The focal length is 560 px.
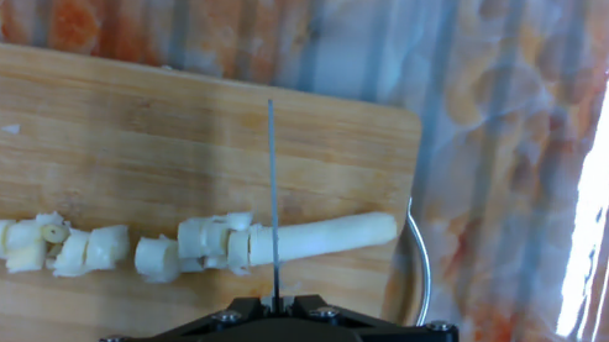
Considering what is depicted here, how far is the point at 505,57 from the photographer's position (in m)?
0.350

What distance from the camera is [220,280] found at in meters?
0.339

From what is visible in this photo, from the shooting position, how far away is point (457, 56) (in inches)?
13.66

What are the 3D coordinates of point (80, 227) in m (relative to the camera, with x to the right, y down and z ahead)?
(-0.133, 0.034, 0.328)

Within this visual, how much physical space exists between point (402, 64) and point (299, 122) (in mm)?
75

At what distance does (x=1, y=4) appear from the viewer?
323 millimetres

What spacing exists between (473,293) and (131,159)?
0.233 metres

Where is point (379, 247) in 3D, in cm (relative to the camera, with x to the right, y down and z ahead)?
(4.6, 4.7, 34.3)

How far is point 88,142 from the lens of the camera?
1.053ft

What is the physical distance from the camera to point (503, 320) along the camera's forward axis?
37.5 centimetres

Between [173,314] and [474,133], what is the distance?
0.217 meters

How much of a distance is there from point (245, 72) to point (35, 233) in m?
0.154

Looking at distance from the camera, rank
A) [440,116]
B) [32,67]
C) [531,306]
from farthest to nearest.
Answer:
[531,306]
[440,116]
[32,67]

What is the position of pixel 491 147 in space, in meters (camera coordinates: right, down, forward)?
(0.117, -0.015, 0.357)

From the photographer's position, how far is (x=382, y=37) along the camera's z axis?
13.45 inches

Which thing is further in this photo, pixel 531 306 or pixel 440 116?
pixel 531 306

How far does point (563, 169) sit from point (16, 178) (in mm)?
336

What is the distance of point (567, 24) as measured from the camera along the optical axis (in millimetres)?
350

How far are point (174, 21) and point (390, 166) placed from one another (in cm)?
15.6

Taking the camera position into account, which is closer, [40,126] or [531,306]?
[40,126]

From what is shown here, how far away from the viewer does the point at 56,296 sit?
13.12 inches

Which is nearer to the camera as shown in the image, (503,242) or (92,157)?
(92,157)

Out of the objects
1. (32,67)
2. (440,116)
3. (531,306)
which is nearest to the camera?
(32,67)
